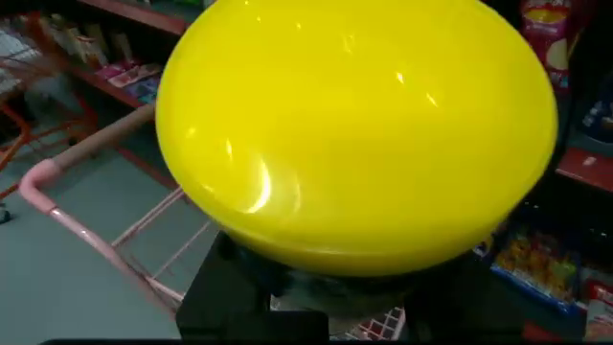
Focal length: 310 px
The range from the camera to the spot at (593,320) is six hundred forty-six millimetres.
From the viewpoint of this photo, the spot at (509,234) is seven hundred fifty-four millimetres away.
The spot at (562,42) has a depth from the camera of five hundred twenty-nine millimetres.
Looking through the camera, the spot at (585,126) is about four hundred fifty-five millimetres away.
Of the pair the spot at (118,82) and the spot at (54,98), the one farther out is the spot at (54,98).
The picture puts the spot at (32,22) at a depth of one thousand five hundred nine millimetres.
